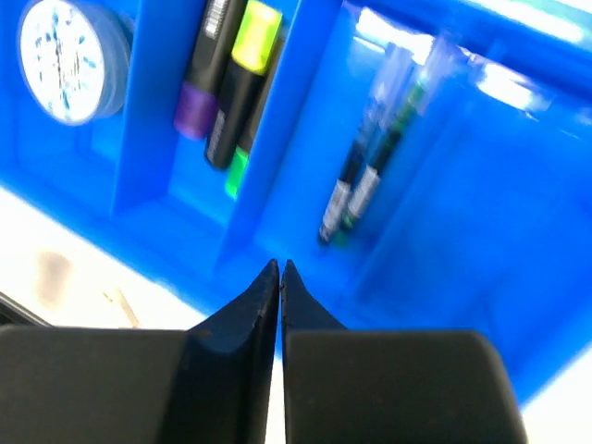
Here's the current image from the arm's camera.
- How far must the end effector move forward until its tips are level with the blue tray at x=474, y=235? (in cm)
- 5 centimetres
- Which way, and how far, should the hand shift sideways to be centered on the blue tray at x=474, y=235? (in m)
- right: 0.11 metres
